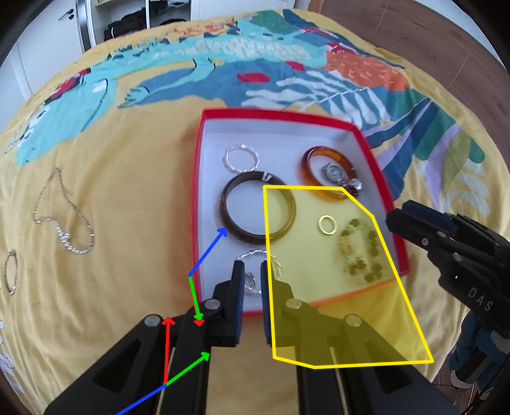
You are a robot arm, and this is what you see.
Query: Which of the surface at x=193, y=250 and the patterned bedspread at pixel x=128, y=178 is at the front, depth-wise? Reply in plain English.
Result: The surface at x=193, y=250 is in front.
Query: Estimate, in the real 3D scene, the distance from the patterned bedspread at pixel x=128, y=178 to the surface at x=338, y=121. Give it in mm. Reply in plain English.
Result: I get 270 millimeters.
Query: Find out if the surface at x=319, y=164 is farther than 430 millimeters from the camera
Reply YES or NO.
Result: NO.
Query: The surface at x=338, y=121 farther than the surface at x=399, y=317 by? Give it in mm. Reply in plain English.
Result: Looks like 64 millimeters.
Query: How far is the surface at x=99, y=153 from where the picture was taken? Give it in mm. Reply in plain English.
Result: About 192 millimeters from the camera.
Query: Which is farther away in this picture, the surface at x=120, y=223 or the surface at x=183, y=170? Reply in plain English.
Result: The surface at x=183, y=170.
